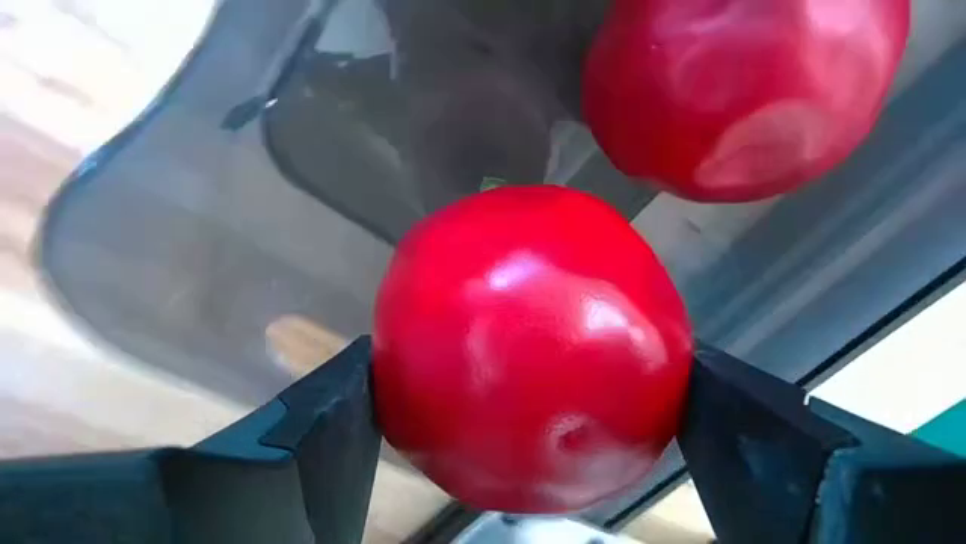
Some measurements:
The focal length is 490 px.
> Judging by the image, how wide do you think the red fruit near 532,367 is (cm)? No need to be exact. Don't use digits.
Six centimetres
